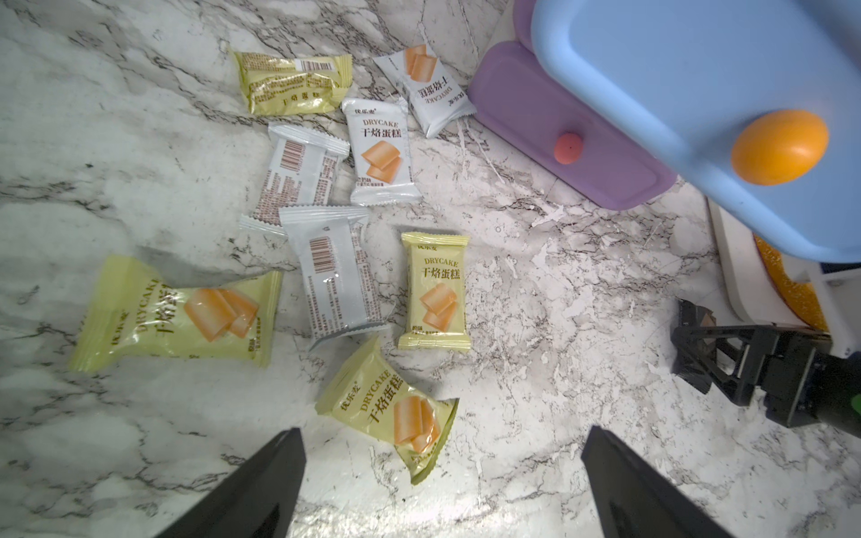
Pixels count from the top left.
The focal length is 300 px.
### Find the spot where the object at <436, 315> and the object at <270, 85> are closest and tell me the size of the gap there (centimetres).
9.9 centimetres

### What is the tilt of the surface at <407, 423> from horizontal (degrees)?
16°

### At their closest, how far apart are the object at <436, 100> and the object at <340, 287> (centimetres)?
8.6 centimetres

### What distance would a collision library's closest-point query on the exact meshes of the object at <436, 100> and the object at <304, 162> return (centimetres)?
6.1 centimetres

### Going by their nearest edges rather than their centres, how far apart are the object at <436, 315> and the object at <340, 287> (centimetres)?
1.5 centimetres

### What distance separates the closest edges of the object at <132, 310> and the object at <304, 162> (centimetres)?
2.3 centimetres

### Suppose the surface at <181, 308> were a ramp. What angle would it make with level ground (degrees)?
13°

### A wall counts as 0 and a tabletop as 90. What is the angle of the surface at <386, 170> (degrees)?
85°

